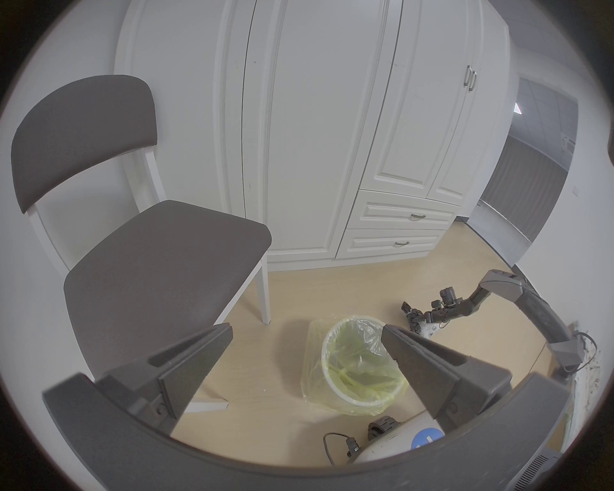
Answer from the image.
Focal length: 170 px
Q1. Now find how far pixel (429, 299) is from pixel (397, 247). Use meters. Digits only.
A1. 0.359

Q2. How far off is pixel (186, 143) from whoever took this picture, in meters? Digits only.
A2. 0.345

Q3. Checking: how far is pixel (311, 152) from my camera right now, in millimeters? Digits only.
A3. 456

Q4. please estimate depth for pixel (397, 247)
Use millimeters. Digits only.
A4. 881

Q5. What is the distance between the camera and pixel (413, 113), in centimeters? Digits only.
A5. 40.2

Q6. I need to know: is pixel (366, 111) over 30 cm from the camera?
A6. Yes

